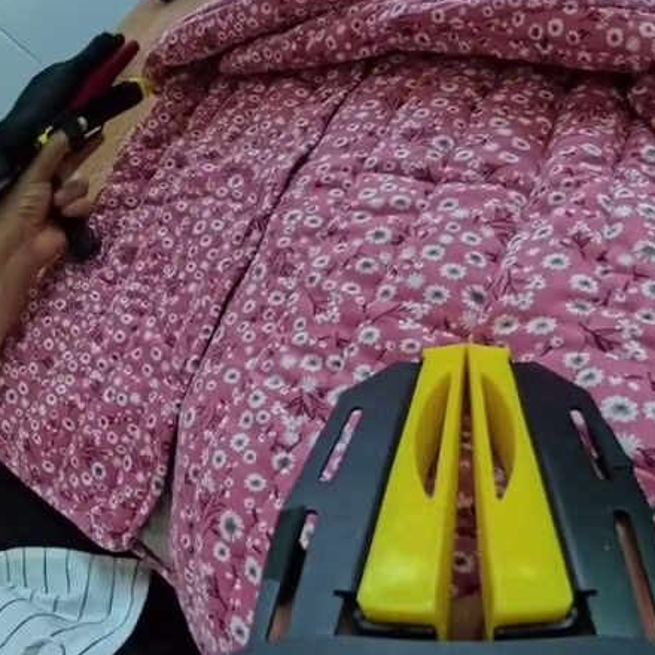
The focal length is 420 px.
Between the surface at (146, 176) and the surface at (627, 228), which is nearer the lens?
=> surface at (627, 228)
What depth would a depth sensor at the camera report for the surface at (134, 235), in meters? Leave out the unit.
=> 0.461
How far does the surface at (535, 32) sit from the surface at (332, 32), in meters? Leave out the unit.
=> 0.188
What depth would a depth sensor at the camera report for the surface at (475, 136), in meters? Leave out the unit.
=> 0.269
